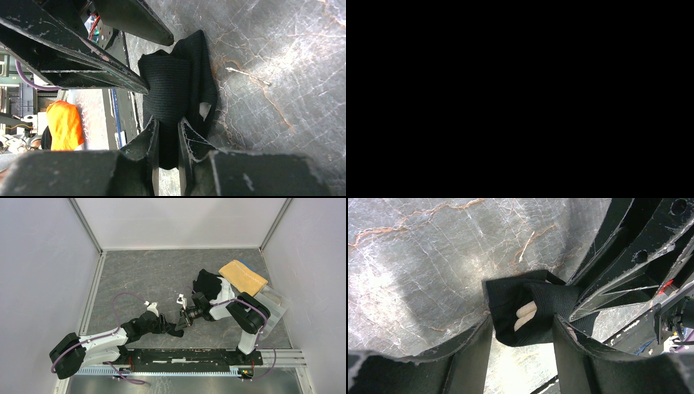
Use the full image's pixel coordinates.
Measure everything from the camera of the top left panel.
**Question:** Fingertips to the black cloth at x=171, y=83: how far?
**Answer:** 3.4 centimetres

